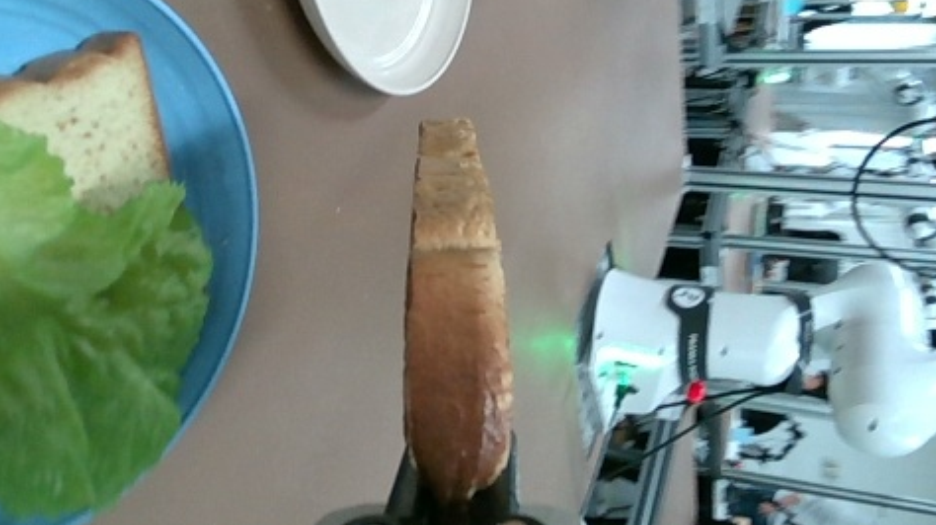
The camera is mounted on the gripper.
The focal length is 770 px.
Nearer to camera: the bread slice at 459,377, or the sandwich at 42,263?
the bread slice
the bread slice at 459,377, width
0.018 metres
